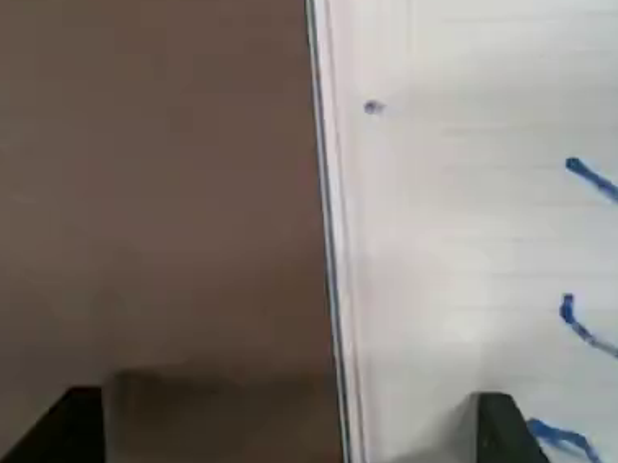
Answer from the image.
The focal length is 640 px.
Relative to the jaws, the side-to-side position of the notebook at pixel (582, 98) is 0.063 meters to the right.
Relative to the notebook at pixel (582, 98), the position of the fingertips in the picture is lower.
